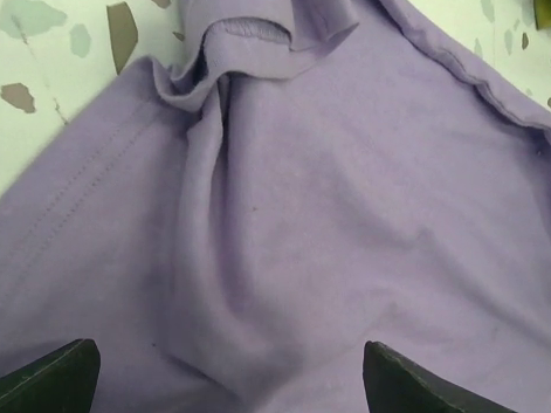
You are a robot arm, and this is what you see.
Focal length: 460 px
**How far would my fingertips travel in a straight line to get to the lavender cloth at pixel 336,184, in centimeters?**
10.1 centimeters

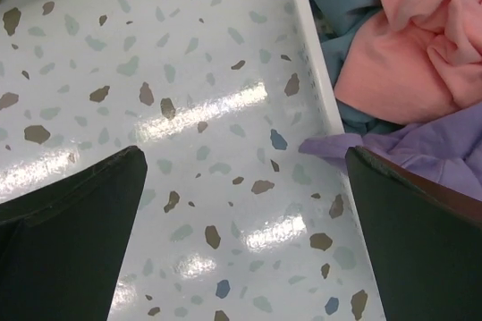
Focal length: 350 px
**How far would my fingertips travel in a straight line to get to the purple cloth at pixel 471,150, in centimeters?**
17.2 centimeters

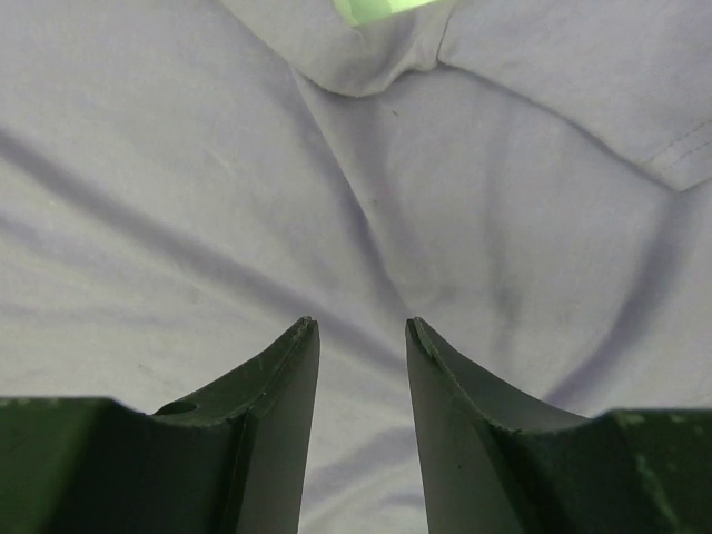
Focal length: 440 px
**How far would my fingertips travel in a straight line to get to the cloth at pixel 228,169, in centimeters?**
9.3 centimeters

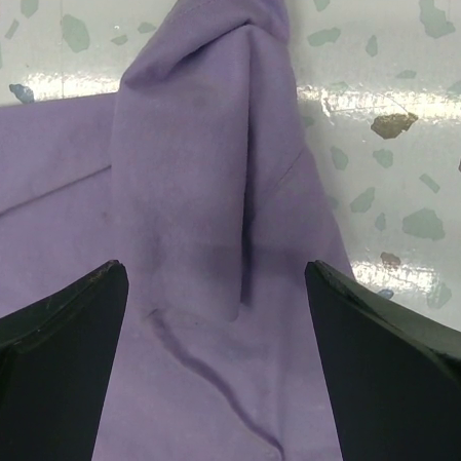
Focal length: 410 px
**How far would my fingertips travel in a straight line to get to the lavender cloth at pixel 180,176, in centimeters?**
5.4 centimeters

